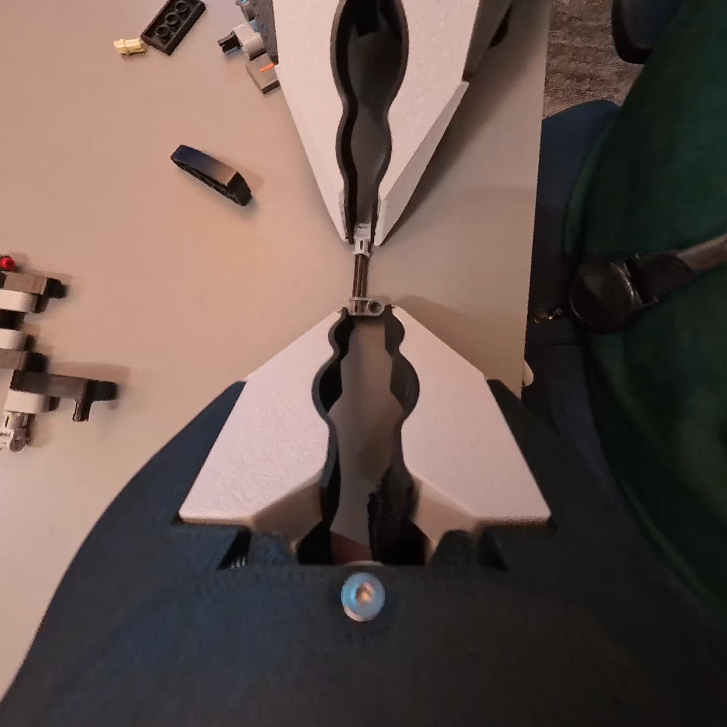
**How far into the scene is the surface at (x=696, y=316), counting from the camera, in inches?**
About 4.7 in.

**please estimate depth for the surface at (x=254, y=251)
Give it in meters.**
About 0.159 m.

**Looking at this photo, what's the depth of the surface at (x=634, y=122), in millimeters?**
About 157 mm.

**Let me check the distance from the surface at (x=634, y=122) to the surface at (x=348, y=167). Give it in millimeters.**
About 135 mm.

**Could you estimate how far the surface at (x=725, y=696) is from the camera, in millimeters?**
About 182 mm.

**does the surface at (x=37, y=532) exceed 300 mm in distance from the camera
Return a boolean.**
False

